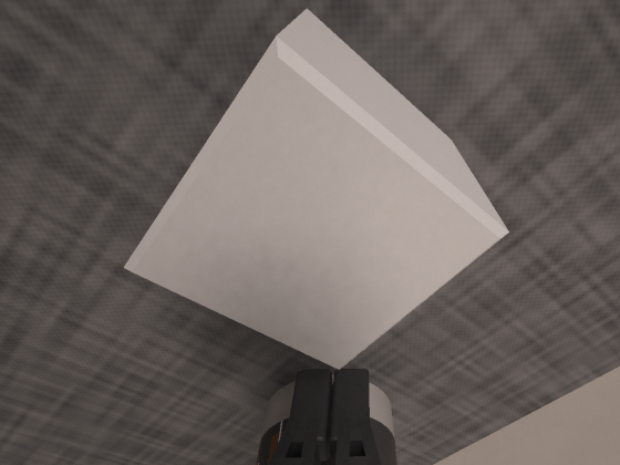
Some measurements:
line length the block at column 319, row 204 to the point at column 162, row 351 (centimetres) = 12
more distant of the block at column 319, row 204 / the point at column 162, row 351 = point at column 162, row 351
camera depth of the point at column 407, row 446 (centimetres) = 18
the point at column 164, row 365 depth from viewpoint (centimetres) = 16
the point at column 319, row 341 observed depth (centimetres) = 7
